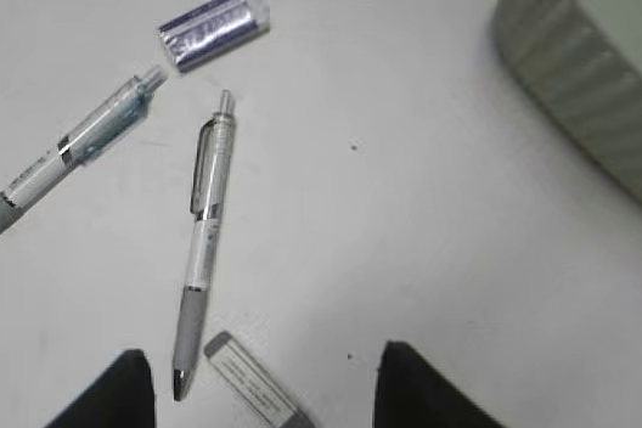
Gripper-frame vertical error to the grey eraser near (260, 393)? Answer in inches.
Down 3.5 inches.
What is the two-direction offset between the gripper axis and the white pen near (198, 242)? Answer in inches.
Left 1.1 inches, down 1.1 inches.
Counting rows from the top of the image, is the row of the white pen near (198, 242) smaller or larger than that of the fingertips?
Smaller.
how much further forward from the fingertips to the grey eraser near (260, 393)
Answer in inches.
About 4.8 inches.
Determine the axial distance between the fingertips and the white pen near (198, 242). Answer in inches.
About 6.1 inches.
